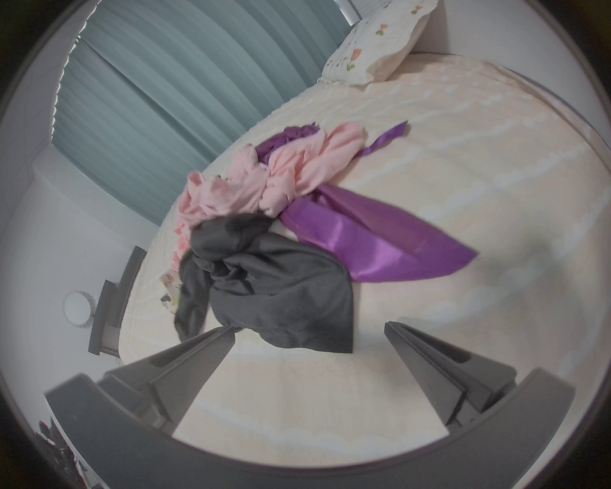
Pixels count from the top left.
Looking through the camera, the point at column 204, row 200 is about 193 mm away.
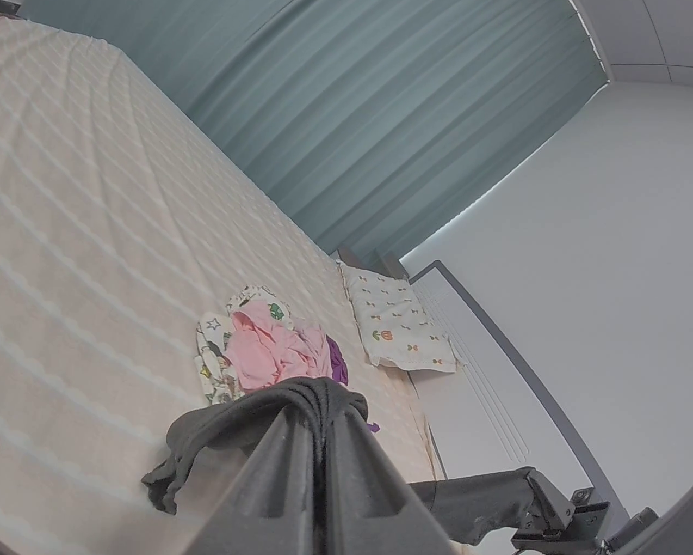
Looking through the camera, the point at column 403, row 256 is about 1945 mm away.
